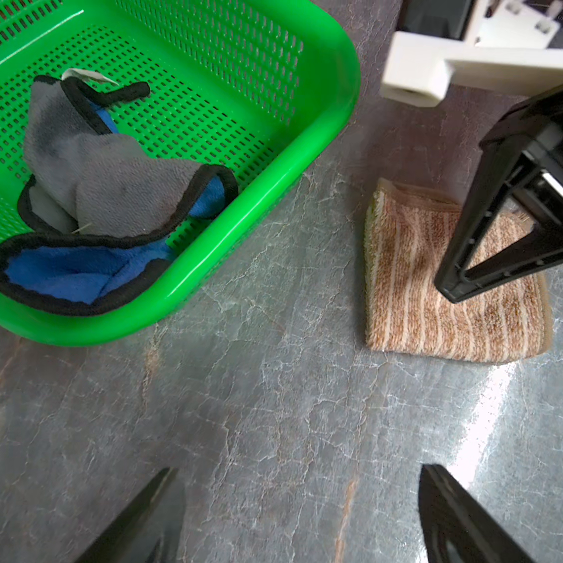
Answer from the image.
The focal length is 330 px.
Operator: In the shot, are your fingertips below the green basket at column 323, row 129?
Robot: yes
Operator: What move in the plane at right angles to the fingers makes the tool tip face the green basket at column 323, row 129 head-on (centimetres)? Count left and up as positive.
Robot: -1, 8
